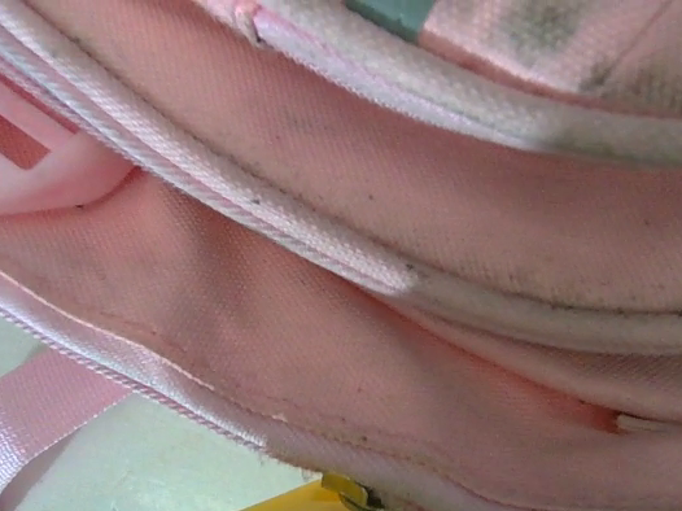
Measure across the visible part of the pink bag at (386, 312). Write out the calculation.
True span: about 5.8 cm
Endpoints: (386, 30), (386, 503)
Span in the image = 503 - 30 = 473 px
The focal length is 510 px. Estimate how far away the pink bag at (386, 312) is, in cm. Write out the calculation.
Distance from the camera = focal length * true span / span in the image = 510 * 5.8 / 473 = 6.3 cm
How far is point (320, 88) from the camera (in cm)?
6.5
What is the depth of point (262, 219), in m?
0.07
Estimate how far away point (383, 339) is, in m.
0.07
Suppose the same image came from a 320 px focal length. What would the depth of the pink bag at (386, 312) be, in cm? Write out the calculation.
Distance from the camera = focal length * true span / span in the image = 320 * 5.8 / 473 = 3.9 cm
